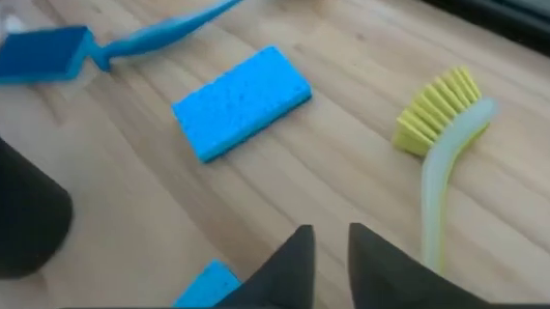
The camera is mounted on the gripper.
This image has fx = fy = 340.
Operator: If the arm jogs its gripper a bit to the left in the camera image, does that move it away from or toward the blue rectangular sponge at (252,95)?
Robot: toward
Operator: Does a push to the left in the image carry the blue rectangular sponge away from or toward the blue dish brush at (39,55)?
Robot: toward
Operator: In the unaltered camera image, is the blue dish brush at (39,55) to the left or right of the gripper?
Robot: left
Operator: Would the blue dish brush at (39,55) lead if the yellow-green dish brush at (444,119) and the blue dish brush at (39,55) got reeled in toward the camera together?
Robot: no
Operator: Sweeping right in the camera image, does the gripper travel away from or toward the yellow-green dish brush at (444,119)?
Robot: toward
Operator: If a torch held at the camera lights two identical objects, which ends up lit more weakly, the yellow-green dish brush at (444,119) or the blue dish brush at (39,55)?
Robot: the blue dish brush
